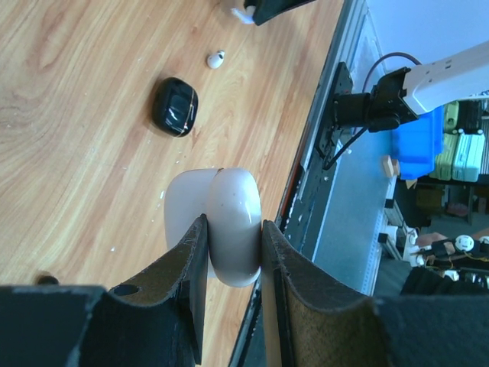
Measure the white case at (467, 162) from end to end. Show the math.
Real span ~ 52.8 cm
Edges: (464, 181), (472, 134)
Span in the image = sqrt((472 - 464)**2 + (181 - 134)**2) = 48 px
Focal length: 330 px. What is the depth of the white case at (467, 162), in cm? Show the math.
Distance = focal length * real span / span in the image = 330 * 52.8 / 48 = 363.0 cm
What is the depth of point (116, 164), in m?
0.289
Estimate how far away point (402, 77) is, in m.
0.532
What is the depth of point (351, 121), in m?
0.608
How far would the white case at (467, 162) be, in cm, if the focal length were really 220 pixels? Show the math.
Distance = focal length * real span / span in the image = 220 * 52.8 / 48 = 242.0 cm
